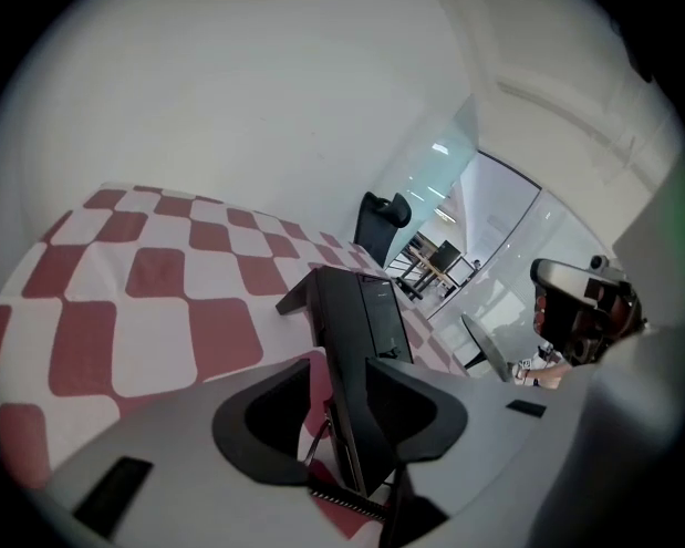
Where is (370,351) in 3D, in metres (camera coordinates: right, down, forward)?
(0.023, 0.063, 0.128)

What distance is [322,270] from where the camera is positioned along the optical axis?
0.439 ft

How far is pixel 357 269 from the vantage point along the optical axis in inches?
18.29

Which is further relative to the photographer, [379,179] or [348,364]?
[379,179]

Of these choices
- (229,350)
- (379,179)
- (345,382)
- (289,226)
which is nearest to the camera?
(345,382)

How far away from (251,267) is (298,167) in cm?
85.4

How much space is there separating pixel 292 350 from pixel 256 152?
914 millimetres

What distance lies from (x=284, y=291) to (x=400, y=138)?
1360mm

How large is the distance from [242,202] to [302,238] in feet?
2.176

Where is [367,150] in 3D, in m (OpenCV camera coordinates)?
(0.170, -0.819, 0.960)

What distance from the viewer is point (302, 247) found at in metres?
0.369

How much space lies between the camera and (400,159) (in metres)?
1.136

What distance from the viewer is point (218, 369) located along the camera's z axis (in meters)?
0.107

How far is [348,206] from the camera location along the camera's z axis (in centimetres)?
124.1

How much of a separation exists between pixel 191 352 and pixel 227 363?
0.032 meters

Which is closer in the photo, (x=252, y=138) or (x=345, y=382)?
(x=345, y=382)

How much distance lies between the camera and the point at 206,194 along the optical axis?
25.57 inches

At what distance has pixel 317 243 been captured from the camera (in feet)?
1.438

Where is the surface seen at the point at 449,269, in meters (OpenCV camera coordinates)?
(1.905, -0.087, 2.694)

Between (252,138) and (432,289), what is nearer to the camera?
(252,138)

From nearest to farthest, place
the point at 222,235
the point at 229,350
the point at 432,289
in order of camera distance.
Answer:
the point at 229,350, the point at 222,235, the point at 432,289

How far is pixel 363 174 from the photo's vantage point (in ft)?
3.588

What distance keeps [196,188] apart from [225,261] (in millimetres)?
785
